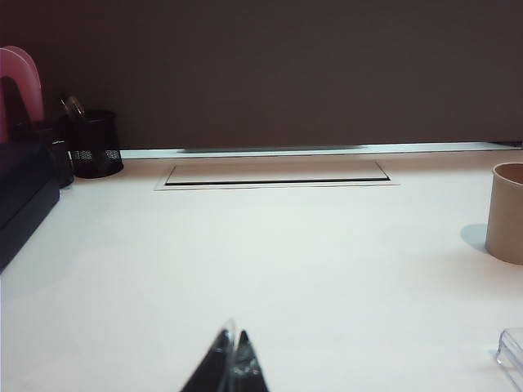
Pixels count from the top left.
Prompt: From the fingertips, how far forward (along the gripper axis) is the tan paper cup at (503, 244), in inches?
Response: Looks like 10.2 in.

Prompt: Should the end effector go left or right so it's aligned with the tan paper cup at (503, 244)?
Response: For the tan paper cup at (503, 244), it's right.

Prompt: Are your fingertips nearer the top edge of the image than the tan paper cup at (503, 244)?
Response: No.

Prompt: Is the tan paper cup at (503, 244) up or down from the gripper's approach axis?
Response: The gripper should go down.

